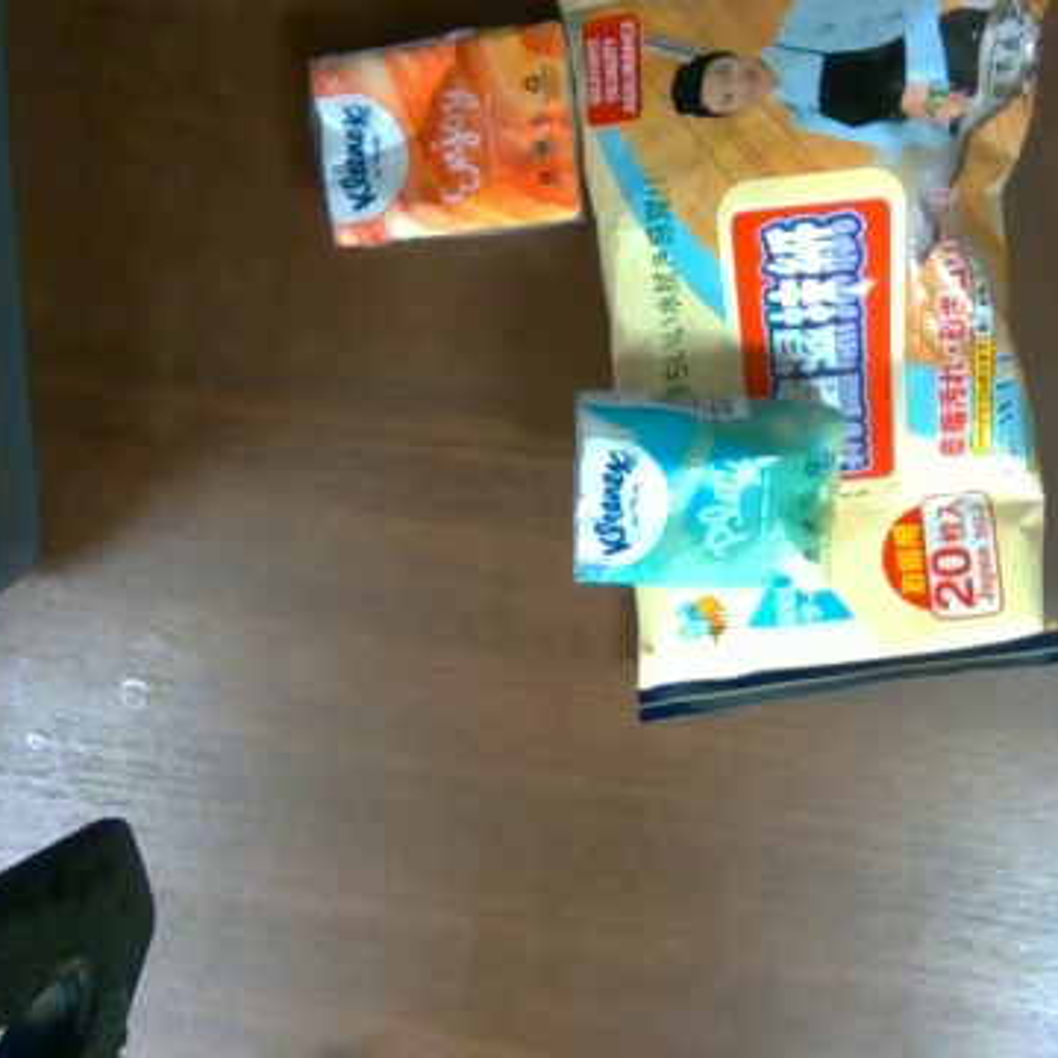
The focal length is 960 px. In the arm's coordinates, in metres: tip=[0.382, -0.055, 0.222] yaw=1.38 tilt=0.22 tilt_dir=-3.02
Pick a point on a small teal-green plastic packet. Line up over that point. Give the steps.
Small teal-green plastic packet: at (709, 474)
Where the gripper would land: (660, 501)
Offset right in the image ~ 0.013 m
Offset up in the image ~ 0.008 m
Image right, in the arm's axes = (cos(yaw), sin(yaw)) = (cos(1.38), sin(1.38)) = (0.190, 0.982)
Image up, in the arm's axes = (-sin(yaw), cos(yaw)) = (-0.982, 0.190)
Move = offset right * image right + offset up * image up = 0.013 * (0.190, 0.982) + 0.008 * (-0.982, 0.190) = (-0.005, 0.014) m
Target = tip + move = (0.382, -0.055) + (-0.005, 0.014) = (0.377, -0.041) m
Length of the move = sqrt((-0.005)**2 + 0.014**2) = 0.015 m
Lined up before moving (within 0.02 m)? 0.015 < 0.02, so yes
